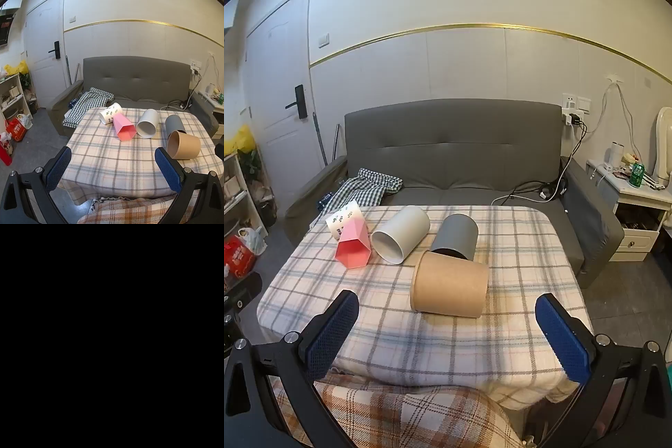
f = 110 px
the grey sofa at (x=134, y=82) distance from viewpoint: 1000 millimetres
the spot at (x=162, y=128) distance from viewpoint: 383 millimetres
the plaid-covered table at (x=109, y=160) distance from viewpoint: 278 millimetres
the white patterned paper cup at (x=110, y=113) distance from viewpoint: 400 millimetres
